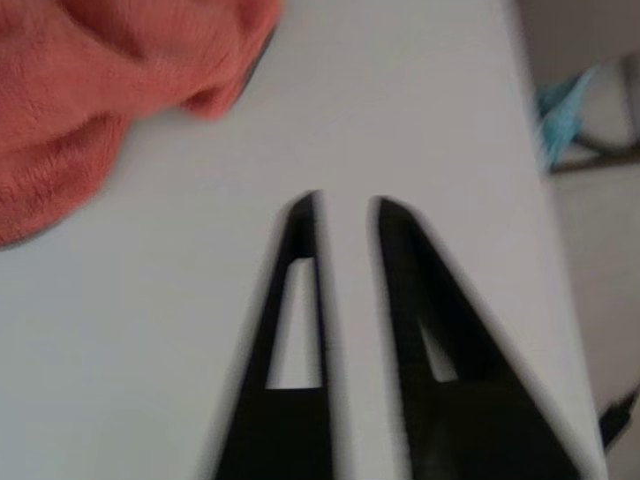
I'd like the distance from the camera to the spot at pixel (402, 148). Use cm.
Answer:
29.1
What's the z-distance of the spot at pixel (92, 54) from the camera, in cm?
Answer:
20.5
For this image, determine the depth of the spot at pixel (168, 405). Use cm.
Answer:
26.8
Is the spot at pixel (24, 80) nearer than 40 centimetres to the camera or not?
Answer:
yes
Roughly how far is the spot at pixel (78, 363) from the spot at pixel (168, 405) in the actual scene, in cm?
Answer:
4.6
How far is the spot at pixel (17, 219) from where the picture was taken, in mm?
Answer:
236
